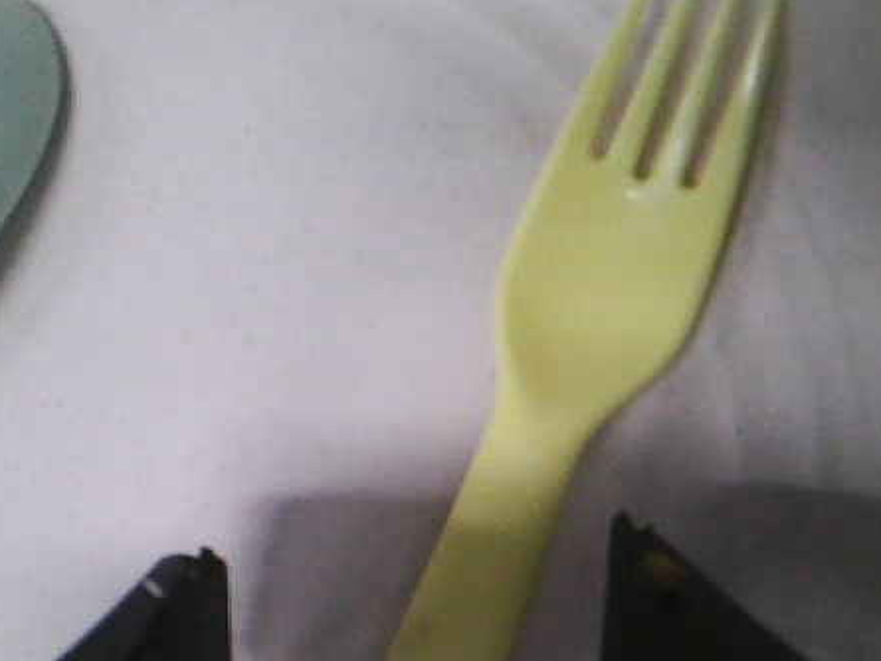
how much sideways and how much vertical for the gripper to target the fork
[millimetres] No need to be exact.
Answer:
25 mm to the right / 41 mm up
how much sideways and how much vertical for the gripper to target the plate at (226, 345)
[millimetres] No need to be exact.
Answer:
28 mm to the left / 22 mm up
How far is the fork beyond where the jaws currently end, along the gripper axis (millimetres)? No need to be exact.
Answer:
Approx. 22 mm
